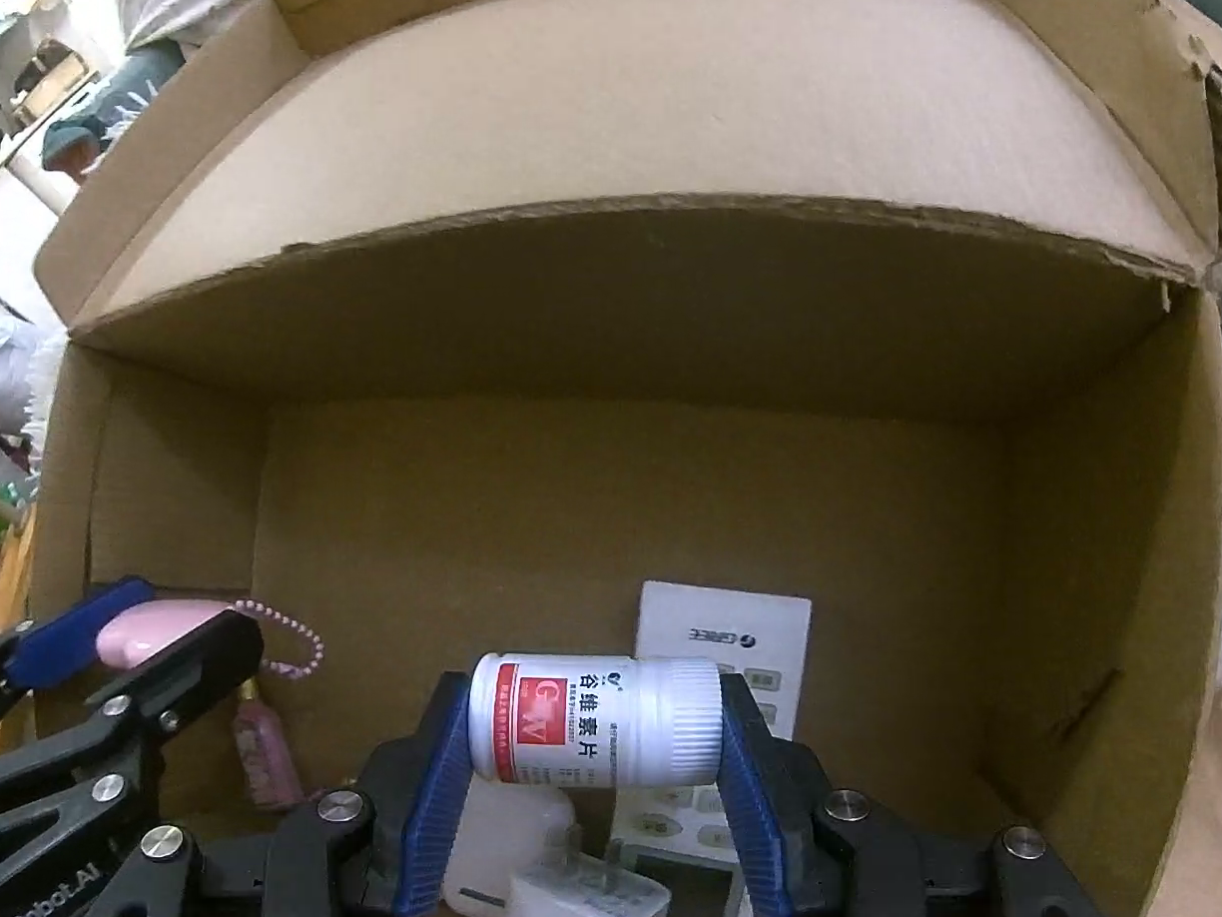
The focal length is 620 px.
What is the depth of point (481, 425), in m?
0.197
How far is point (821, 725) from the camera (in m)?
0.157
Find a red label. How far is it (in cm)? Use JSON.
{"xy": [541, 696], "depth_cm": 10.5}
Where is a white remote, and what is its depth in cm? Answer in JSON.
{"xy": [669, 836], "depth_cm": 14.9}
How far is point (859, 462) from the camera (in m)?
0.159
